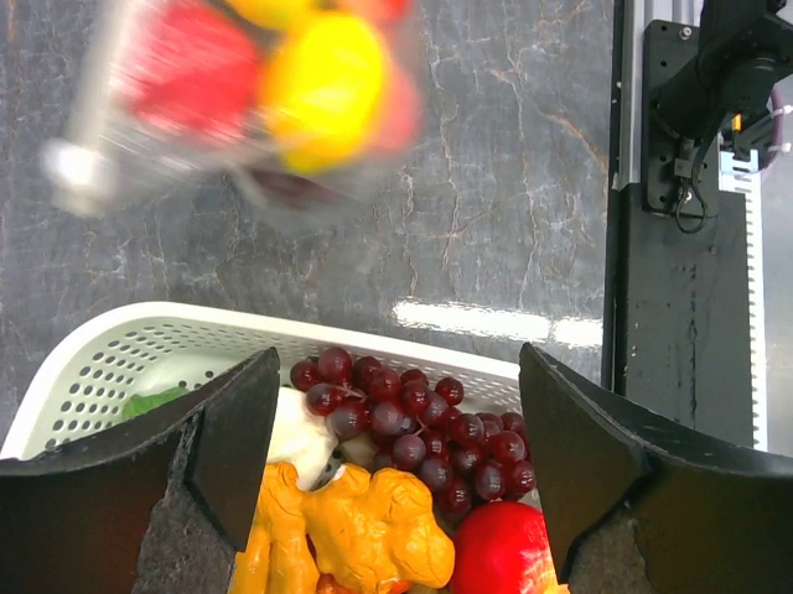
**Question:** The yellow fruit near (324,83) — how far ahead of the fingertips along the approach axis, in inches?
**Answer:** 5.9 inches

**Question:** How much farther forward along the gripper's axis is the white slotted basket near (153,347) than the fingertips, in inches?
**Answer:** 4.2 inches

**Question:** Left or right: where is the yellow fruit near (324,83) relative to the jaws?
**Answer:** left

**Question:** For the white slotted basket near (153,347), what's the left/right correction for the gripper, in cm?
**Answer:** left: 17.2 centimetres

